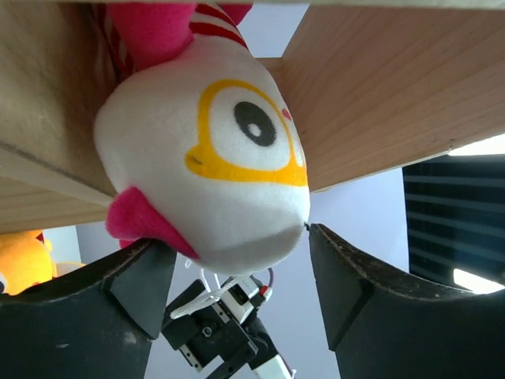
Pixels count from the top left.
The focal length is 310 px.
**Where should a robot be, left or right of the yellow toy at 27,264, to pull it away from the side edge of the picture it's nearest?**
Right

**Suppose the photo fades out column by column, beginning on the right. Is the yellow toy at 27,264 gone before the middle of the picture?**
No

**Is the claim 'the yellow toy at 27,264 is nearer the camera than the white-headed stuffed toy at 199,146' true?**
No

